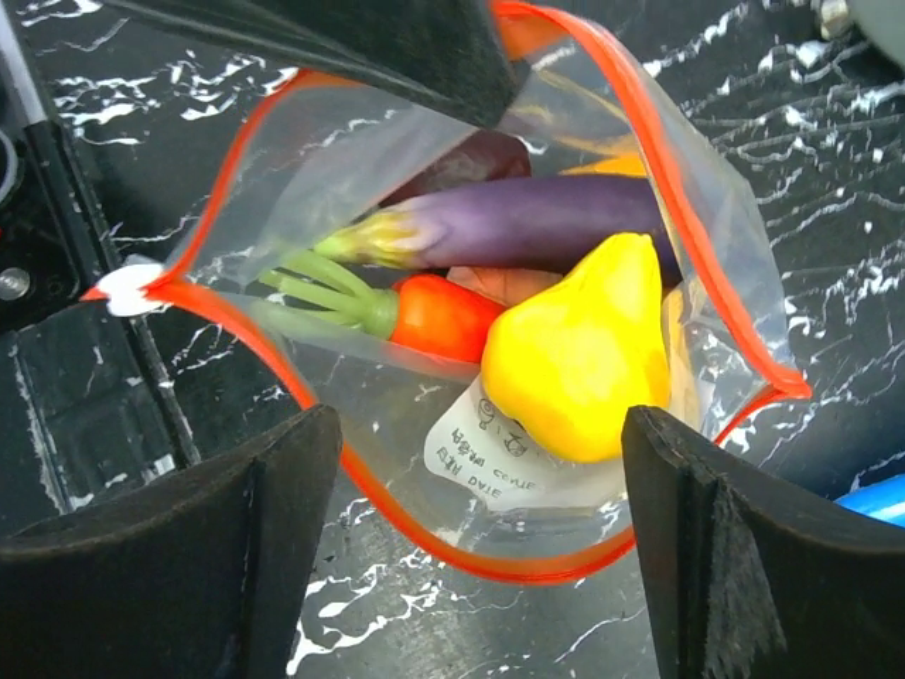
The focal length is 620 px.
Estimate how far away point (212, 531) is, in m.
0.08
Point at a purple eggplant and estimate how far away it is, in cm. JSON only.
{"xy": [536, 218], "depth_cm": 25.1}
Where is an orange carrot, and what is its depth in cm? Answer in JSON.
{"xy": [446, 314], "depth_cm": 25.4}
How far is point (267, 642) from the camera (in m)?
0.10
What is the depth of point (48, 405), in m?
0.35
